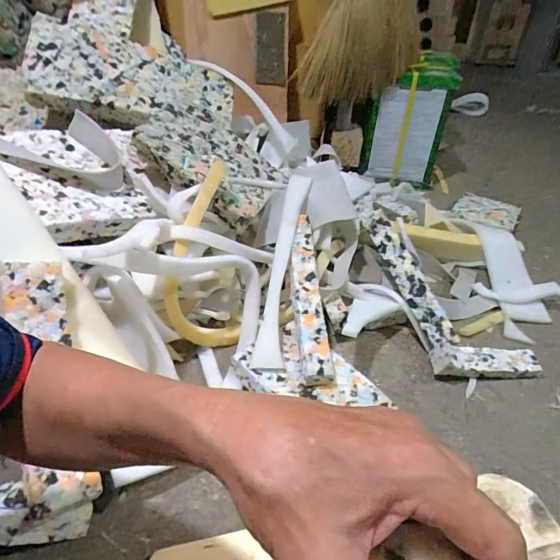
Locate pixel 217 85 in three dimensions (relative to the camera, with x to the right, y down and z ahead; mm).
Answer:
(-131, -404, 838)

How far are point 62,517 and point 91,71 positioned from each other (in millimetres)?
708

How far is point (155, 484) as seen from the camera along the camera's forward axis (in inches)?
19.75

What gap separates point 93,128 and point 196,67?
0.269 meters

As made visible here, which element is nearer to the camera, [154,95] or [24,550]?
[24,550]

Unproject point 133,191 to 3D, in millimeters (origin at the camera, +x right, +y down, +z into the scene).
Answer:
(-251, -152, 688)

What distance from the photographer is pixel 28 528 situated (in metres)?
0.426

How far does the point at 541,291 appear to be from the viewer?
0.813 metres

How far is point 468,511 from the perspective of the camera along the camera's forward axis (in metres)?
0.148

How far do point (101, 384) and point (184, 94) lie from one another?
2.283ft

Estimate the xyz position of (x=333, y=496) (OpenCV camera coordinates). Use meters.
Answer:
(0.020, 0.083, 0.155)

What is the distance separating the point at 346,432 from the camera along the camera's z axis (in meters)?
0.167

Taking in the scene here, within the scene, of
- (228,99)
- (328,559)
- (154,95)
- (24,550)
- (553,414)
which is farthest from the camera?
(228,99)

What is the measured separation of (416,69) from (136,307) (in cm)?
104.9

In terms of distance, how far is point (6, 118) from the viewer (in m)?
0.769

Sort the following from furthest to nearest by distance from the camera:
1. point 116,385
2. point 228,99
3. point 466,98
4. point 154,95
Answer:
1. point 466,98
2. point 228,99
3. point 154,95
4. point 116,385

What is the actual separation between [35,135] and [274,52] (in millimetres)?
553

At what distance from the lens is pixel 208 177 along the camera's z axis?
677 mm

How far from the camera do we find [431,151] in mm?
1236

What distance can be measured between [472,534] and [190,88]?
0.848 m

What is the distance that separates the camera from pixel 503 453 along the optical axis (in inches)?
22.07

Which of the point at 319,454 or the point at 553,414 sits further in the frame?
the point at 553,414

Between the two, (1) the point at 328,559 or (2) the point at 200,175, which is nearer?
(1) the point at 328,559
